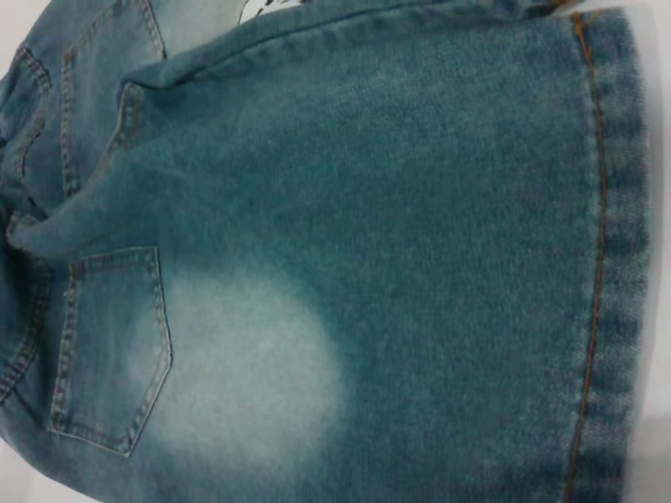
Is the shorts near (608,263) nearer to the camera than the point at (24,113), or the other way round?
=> shorts near (608,263)
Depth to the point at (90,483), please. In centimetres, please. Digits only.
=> 37.1
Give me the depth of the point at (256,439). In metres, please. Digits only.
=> 0.287
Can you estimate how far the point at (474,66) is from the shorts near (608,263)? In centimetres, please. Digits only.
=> 8.2
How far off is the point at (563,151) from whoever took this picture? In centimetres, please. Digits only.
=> 19.9
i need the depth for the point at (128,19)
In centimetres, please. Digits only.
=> 40.2
